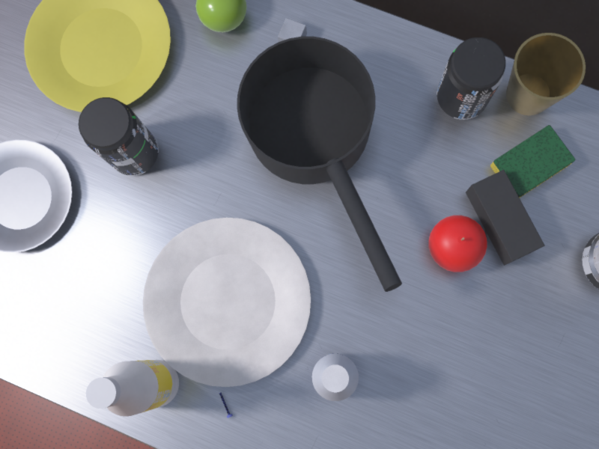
**Who's farther from the camera here, the cup at [544, 72] or the bottle at [335, 377]?**
The cup.

**what depth is the pot at [314, 124] at
Answer in cm.**
~101.5 cm.

**From this vantage point, how far off is the spot at pixel [117, 280]? Answer in cm.**
~99.7 cm.

**how far away is the plate at [96, 49] from the camera in this shot
Answer in cm.**
~104.8 cm.

**The bottle at [335, 377] to the cup at [544, 72], how far? Answer in cm.**
~49.2 cm.

